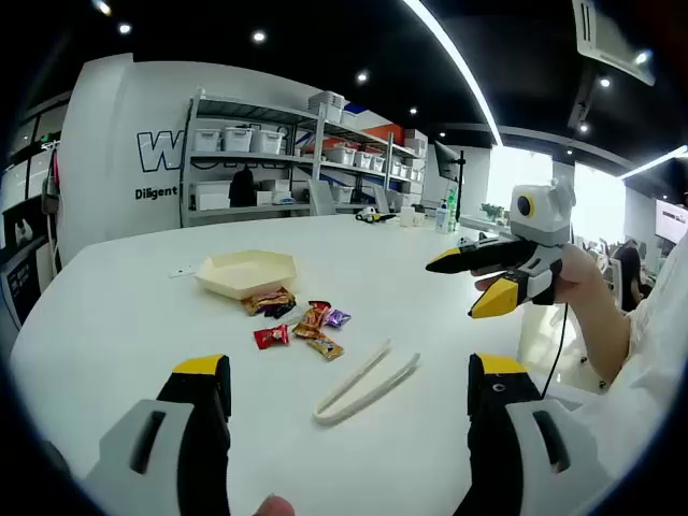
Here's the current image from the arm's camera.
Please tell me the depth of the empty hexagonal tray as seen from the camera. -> 44.6 cm
